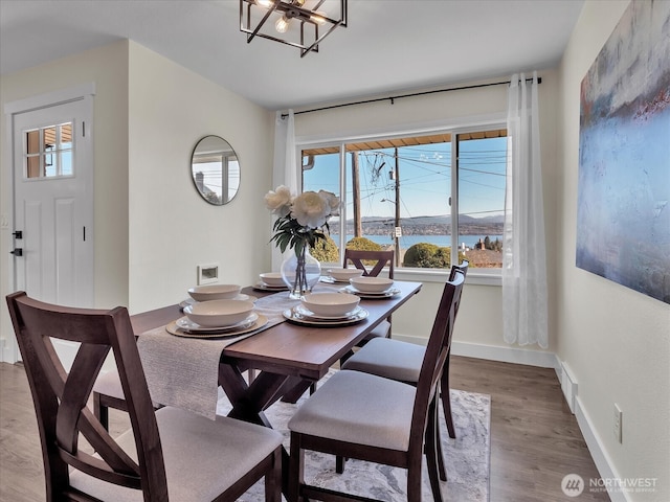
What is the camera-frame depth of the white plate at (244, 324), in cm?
120.2
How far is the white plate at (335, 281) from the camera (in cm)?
229.7
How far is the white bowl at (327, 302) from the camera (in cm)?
137.8
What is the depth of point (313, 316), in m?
1.385
